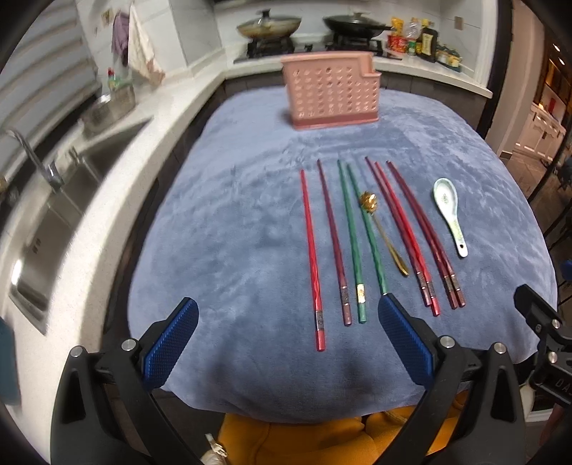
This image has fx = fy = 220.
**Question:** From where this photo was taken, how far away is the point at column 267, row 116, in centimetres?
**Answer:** 45.0 centimetres

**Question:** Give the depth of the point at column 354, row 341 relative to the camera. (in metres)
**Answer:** 0.186 metres

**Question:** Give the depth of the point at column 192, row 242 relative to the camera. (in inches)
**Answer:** 10.5 inches

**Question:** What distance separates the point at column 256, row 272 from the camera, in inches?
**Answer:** 9.4 inches

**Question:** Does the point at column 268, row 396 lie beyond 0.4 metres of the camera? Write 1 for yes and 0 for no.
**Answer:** 0

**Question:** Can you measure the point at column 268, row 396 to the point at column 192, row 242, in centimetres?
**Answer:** 20.1 centimetres

